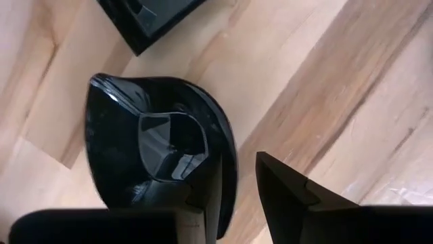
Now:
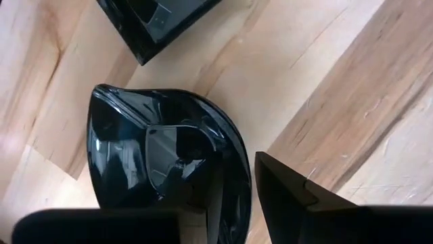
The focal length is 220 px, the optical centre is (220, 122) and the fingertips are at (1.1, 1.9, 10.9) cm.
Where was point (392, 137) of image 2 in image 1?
[357, 118]
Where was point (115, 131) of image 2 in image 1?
[111, 118]
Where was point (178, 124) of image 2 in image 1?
[169, 111]
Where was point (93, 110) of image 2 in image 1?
[91, 98]
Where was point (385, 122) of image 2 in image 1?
[351, 105]
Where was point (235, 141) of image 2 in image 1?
[224, 126]
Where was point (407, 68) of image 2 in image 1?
[366, 58]
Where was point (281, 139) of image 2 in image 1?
[263, 123]
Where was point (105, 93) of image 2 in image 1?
[103, 81]
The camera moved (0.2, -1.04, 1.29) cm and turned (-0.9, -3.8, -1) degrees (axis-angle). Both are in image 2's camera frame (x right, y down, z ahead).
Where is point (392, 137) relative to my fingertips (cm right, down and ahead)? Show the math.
Same point in image 1: (357, 118)
Lens distortion: small
Corrected for the turn = (357, 118) rotated by (0.9, 3.8, 1) degrees = (378, 117)
Parallax in y = 117 - 137 = -20 px
Pixels from centre = 117 - 122 = -5 px
Depth = (focal length · move down - pixels from centre · move ahead) / parallax = (220 · (-1.04) - (-5) · 1.29) / (-20) = (-228.8 - (-6.45)) / (-20) = -222.35 / (-20) = 11.1 cm
Right of the camera = (x - centre x) · depth / focal length = (392 - 220) · 11.1 / 220 = 8.7 cm
Down from the camera = (y - centre y) · depth / focal length = (137 - 122) · 11.1 / 220 = 0.8 cm
Offset = (right, down, depth) - fingertips = (8.7, 0.8, 11.1) - (1.1, 1.9, 10.9) = (7.6, -1.1, 0.2) cm
Is that point where the fingertips would close? no
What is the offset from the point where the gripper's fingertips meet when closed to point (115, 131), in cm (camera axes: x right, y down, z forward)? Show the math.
Same point in image 1: (111, 118)
Lens distortion: small
Corrected for the turn = (111, 118) rotated by (0.9, 3.8, 1) degrees = (129, 113)
Parallax in y = 113 - 131 = -18 px
Pixels from centre = 113 - 122 = -9 px
Depth = (focal length · move down - pixels from centre · move ahead) / parallax = (220 · (-1.04) - (-9) · 1.29) / (-18) = (-228.8 - (-11.61)) / (-18) = -217.19 / (-18) = 12.1 cm
Right of the camera = (x - centre x) · depth / focal length = (115 - 220) · 12.1 / 220 = -5.8 cm
Down from the camera = (y - centre y) · depth / focal length = (131 - 122) · 12.1 / 220 = 0.5 cm
Offset = (right, down, depth) - fingertips = (-5.8, 0.5, 12.1) - (1.1, 1.9, 10.9) = (-6.9, -1.4, 1.2) cm
Is that point where the fingertips would close? no
